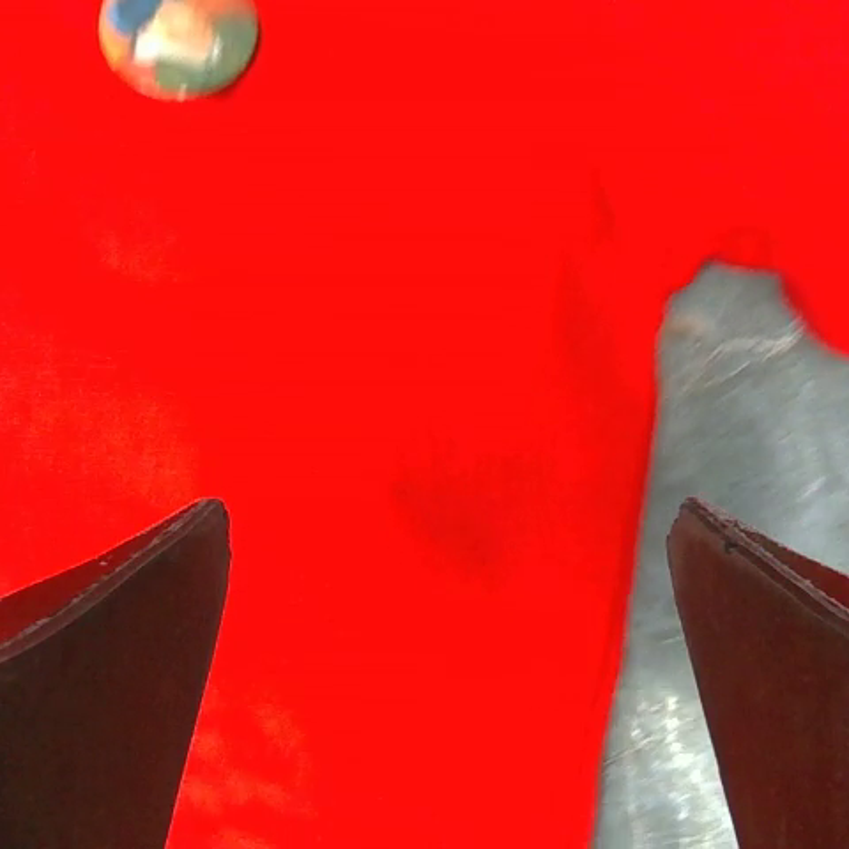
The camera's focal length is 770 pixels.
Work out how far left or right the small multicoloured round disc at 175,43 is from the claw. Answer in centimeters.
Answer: I'd say 7.8 cm left.
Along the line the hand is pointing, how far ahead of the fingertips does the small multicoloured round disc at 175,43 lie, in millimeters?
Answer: About 138 mm along the axis.
